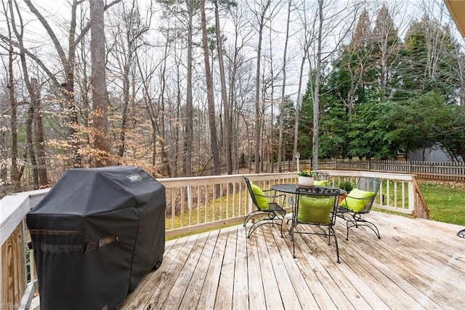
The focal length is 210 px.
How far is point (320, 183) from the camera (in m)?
3.962
